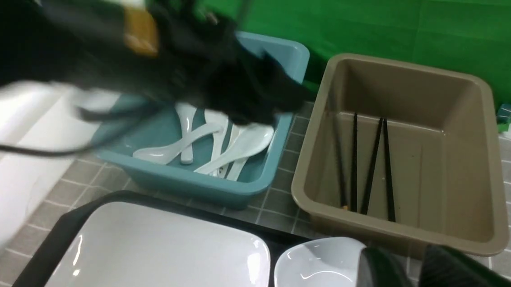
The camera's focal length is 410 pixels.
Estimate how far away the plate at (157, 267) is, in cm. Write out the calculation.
Actual span ~ 24.1 cm
Opposite edges: (59, 263), (270, 263)
Apparent span = 270 - 59 = 211 px
Depth = focal length * actual span / apparent span = 410 * 24.1 / 211 = 46.8 cm
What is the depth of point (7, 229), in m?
0.51
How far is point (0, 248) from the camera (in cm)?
49.9
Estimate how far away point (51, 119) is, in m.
0.57
